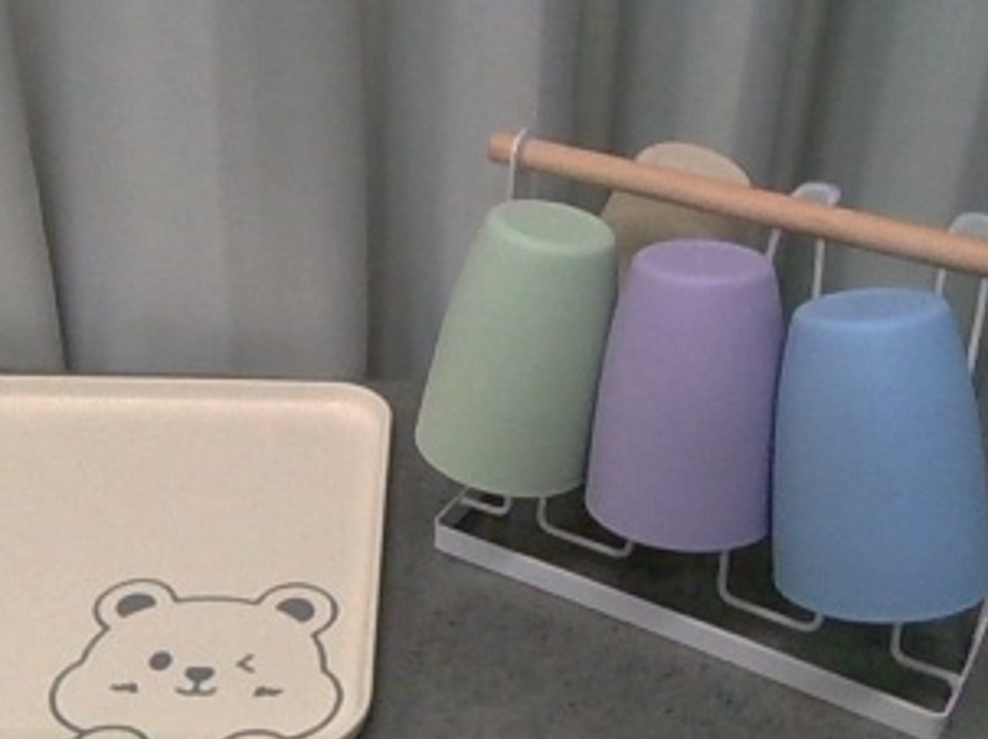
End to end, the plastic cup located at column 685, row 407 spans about 4.7 inches.
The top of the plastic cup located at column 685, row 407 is 6.5 inches above the table.
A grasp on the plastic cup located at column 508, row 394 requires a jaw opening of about 2.7 inches.
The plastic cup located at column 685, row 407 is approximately 2.5 inches in width.
